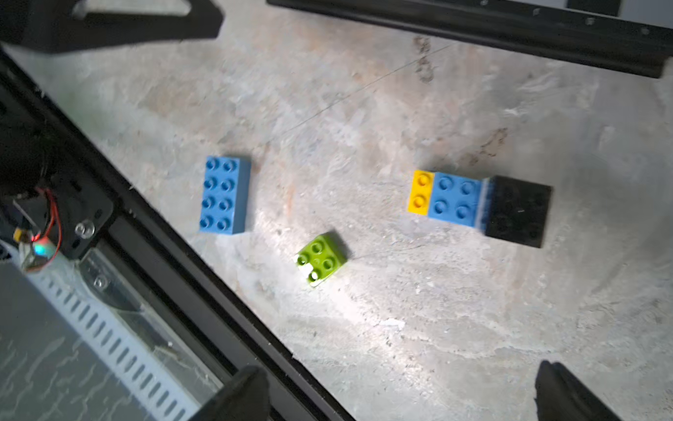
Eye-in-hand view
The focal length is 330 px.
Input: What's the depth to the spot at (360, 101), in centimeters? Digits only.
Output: 29.9
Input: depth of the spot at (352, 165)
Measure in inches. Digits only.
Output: 12.0
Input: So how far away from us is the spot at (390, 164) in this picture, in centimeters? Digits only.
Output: 29.6
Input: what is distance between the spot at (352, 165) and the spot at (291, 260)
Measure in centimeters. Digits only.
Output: 10.1
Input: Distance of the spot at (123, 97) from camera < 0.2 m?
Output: no
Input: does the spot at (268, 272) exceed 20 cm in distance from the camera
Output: yes
